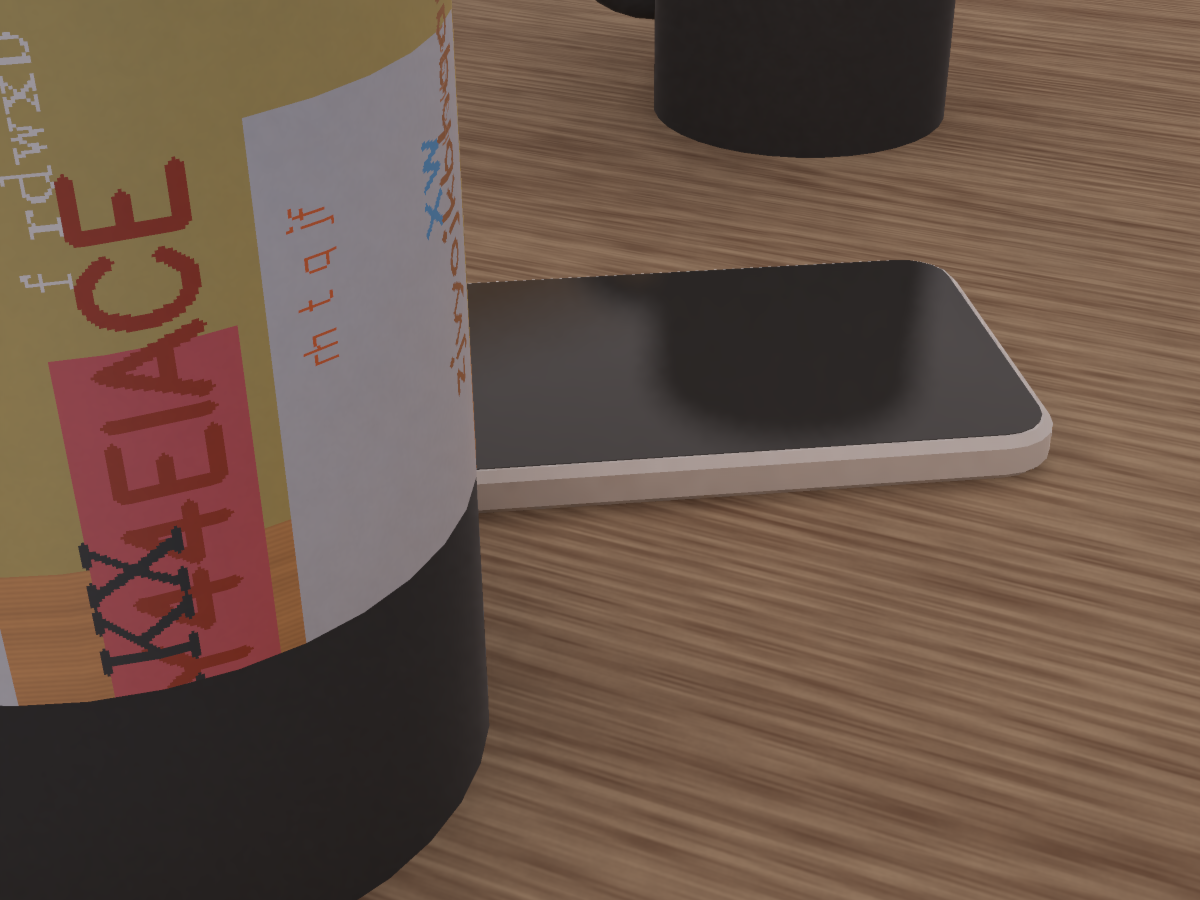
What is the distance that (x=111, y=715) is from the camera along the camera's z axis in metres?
0.170

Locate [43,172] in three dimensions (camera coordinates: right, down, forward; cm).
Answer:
(-4.7, -2.4, 14.1)

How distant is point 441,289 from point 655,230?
0.641 feet

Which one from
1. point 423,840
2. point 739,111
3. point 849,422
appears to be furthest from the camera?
point 739,111

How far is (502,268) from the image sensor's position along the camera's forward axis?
354mm

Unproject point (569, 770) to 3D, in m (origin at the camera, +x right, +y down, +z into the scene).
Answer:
(-0.004, 0.042, 0.218)

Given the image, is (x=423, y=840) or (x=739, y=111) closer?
(x=423, y=840)

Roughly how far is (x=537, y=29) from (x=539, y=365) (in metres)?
0.233

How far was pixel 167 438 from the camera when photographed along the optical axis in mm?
157

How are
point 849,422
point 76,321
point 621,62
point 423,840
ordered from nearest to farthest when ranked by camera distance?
1. point 76,321
2. point 423,840
3. point 849,422
4. point 621,62

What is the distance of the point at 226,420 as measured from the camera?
0.523ft

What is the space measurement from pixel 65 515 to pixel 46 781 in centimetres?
3.3

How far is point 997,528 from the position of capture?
26.7cm

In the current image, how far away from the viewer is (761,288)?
1.068 feet

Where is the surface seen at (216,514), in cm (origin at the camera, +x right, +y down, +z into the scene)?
(-3.8, 0.6, 16.3)

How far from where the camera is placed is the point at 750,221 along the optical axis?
1.230 feet

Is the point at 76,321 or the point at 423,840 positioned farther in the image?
the point at 423,840

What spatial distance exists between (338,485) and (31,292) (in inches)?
1.52

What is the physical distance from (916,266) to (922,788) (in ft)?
0.476

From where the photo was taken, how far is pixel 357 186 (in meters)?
0.160

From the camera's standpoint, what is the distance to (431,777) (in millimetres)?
204

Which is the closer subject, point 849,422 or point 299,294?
point 299,294
